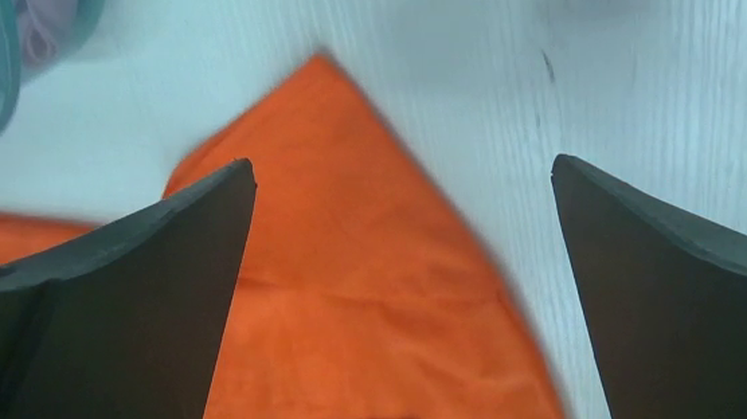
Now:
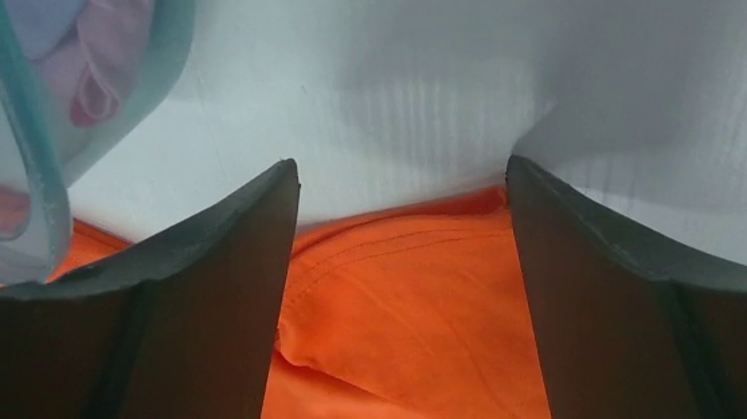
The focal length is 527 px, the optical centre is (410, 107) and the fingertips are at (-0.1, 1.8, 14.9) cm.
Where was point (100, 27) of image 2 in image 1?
out of view
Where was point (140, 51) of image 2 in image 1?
[71, 11]
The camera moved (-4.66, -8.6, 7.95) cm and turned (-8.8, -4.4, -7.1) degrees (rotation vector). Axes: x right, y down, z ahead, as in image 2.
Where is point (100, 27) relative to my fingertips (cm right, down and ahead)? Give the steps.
Same point in image 1: out of view, so can't triangulate
Estimated depth ≈ 16.4 cm
Right of the camera ≈ -9.8 cm
Down from the camera ≈ -2.5 cm
From the fingertips = (right, down, depth) - fingertips = (-9.8, -2.5, 16.4) - (-0.1, 1.8, 14.9) = (-9.7, -4.3, 1.5) cm
If I closed now, would that point be between the fingertips? no
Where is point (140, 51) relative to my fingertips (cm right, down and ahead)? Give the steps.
Same point in image 1: (71, 11)
Lens distortion: small
Corrected for the turn = (71, 11) rotated by (8.8, 4.4, 7.1) degrees = (131, -109)
Parallax in y = -109 - 51 = -160 px
Pixels from centre = -109 - 107 = -216 px
Depth = (focal length × move down - pixels from centre × move ahead) / parallax = (527 × (-8.6) - (-216) × 7.95) / (-160) = (-4532.2 - (-1717.2)) / (-160) = -2815 / (-160) = 17.6 cm
Right of the camera = (x - centre x) × depth / focal length = (140 - 410) × 17.6 / 527 = -9.0 cm
Down from the camera = (y - centre y) × depth / focal length = (51 - 107) × 17.6 / 527 = -1.9 cm
From the fingertips = (right, down, depth) - fingertips = (-9.0, -1.9, 17.6) - (-0.1, 1.8, 14.9) = (-8.9, -3.7, 2.7) cm
If I closed now, would that point be between the fingertips? no
